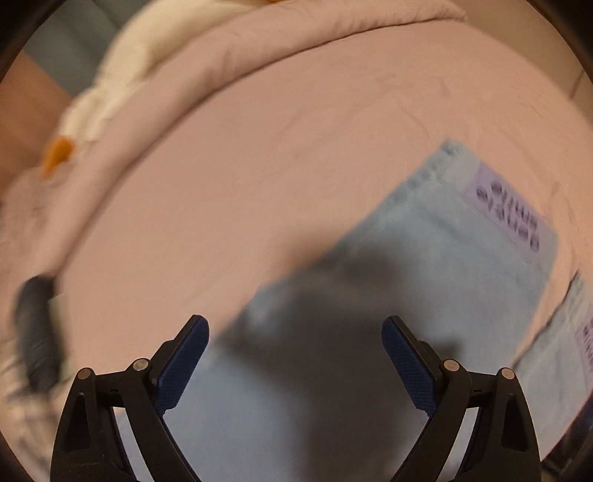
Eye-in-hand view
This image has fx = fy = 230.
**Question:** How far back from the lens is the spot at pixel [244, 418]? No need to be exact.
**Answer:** 6 inches

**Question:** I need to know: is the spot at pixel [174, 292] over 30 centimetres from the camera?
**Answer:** no

